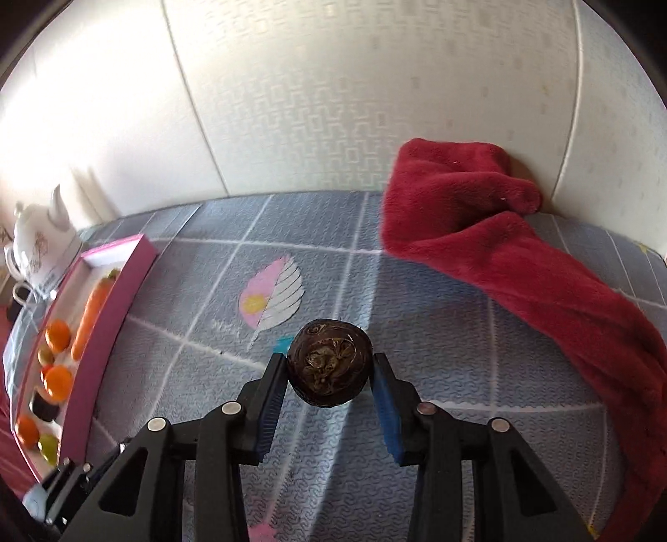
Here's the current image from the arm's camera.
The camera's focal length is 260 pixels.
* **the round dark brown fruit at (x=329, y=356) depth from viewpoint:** 10.7 cm.
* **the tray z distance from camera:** 20.5 cm.
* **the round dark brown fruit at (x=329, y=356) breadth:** 3.7 cm.
